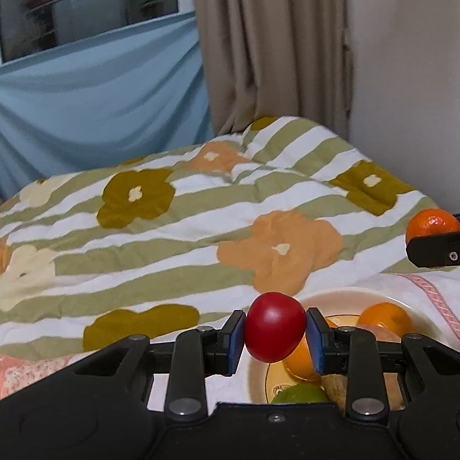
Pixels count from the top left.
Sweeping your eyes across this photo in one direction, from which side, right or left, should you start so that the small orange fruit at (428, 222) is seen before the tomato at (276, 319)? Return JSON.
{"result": "right"}

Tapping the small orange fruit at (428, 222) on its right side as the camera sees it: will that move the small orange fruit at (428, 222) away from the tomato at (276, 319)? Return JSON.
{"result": "no"}

